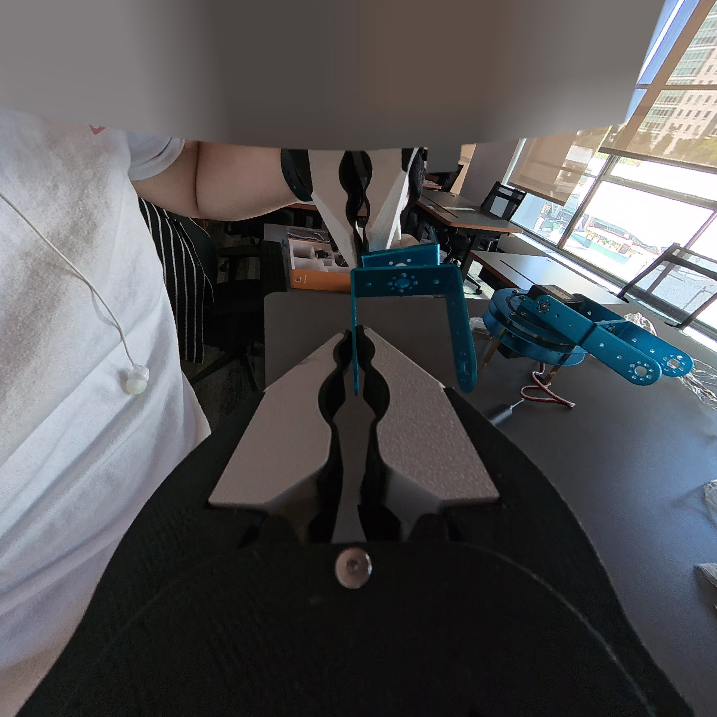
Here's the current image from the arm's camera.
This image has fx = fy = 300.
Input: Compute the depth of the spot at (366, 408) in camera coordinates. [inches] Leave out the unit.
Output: 11.5
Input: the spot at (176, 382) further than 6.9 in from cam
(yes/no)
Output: yes
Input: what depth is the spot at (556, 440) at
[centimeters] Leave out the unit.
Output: 30.2
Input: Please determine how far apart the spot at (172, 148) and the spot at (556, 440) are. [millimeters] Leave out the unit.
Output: 478
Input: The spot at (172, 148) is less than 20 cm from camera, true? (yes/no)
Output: no
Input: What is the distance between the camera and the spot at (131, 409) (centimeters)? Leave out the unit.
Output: 19.6
